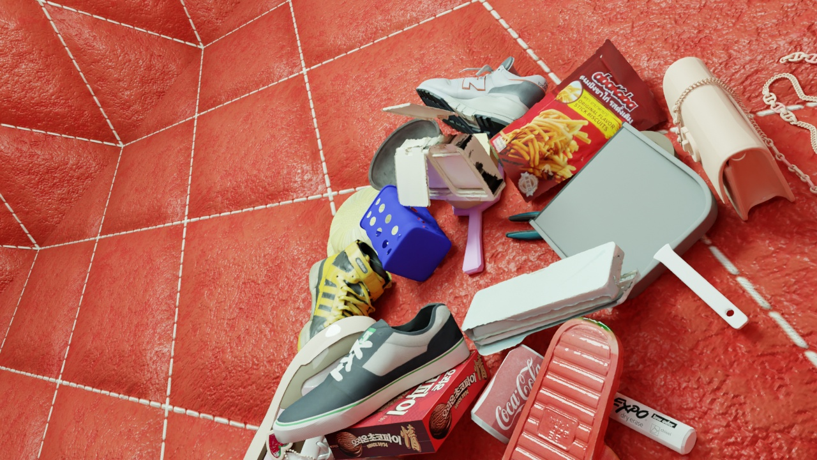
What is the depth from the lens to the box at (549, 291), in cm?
62.9
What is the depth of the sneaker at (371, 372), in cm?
65.4
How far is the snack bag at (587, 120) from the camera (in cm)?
78.1
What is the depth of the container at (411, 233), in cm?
85.3
